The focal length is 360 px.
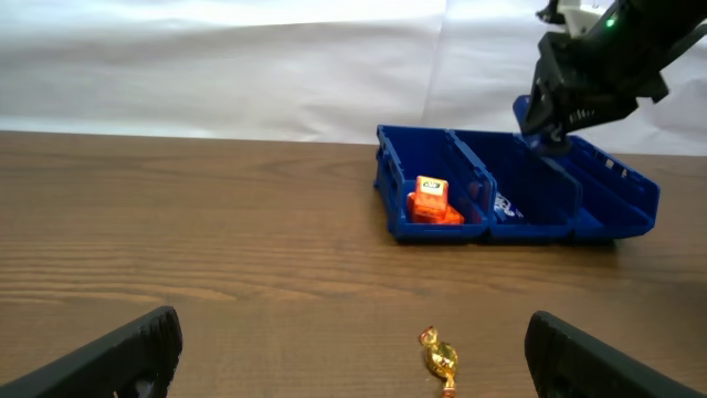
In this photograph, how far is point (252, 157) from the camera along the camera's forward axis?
1.787ft

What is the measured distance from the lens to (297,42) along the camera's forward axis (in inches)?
20.69

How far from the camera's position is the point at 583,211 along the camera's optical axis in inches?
18.77

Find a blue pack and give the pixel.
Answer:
[503,207]

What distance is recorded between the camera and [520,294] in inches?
13.58

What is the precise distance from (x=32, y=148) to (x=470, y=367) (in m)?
0.629

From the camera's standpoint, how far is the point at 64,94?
539mm

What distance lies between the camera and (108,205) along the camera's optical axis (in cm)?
41.4

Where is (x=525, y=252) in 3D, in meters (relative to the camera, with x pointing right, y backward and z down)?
(0.203, -0.402, 0.059)

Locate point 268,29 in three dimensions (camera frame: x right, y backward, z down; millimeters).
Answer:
(-110, -514, -246)

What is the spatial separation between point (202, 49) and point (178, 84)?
0.223ft

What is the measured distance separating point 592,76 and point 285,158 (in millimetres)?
393

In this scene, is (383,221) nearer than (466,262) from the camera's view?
No

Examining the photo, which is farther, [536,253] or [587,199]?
[587,199]

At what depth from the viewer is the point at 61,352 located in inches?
10.15

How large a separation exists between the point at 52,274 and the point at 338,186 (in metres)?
0.320

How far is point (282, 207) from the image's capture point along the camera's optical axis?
0.440m

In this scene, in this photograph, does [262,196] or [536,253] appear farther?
[262,196]
